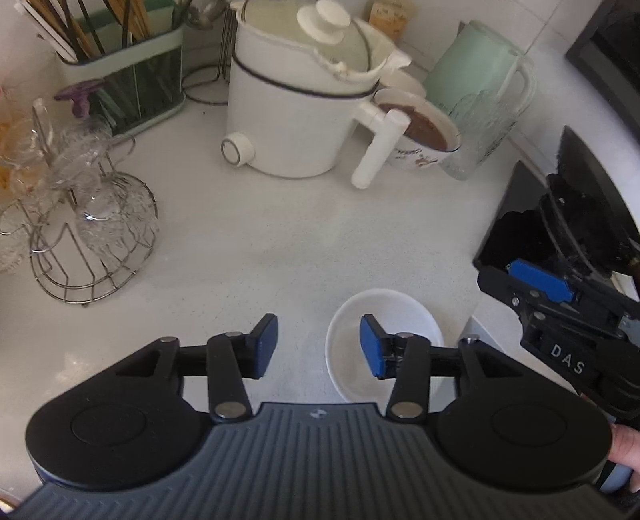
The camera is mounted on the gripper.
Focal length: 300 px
1. Which has more distance from the camera: the surface at column 109, row 183 or the black cooktop at column 516, row 224?
I'd go with the black cooktop at column 516, row 224.
2. Which has more distance from the camera: the surface at column 125, row 120 or the surface at column 533, row 82?
I'd go with the surface at column 533, row 82.
3. Which has more distance from the camera: the surface at column 261, row 290 or the surface at column 395, row 461?
I'd go with the surface at column 261, row 290.
4. For the log: distance between the surface at column 125, row 120 and the black cooktop at column 516, row 224? No need to be exact.
638 millimeters or so.
5. How far from the camera would you say the surface at column 395, row 62 is? No need to be exact.
Around 259 millimeters.
6. What's the camera depth reading for the surface at column 294, row 299? No need to be exact.
Its depth is about 293 millimeters.
7. how far is it the surface at column 261, row 290 to the surface at column 395, row 461
No need to be exact.
They're about 253 millimeters apart.
